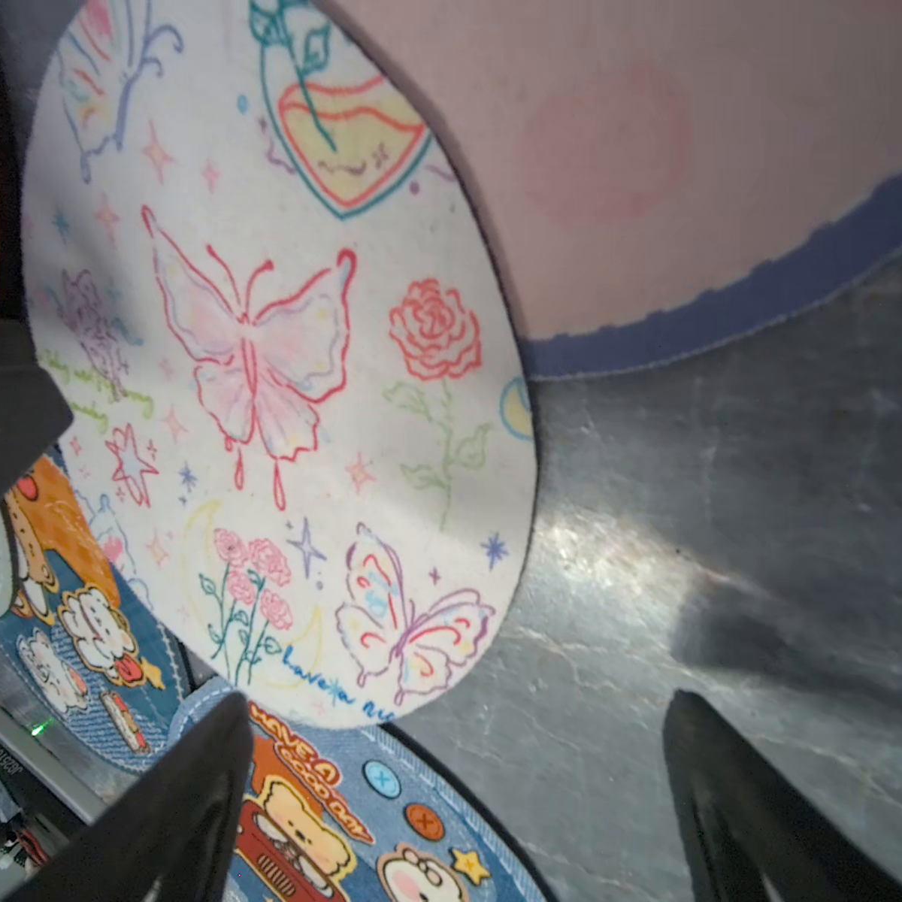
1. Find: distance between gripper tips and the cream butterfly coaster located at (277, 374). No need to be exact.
83 mm
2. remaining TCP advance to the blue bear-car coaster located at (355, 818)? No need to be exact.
38 mm
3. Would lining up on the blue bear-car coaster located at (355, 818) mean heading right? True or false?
False
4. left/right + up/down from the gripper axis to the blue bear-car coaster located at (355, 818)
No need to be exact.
Left: 34 mm / down: 96 mm
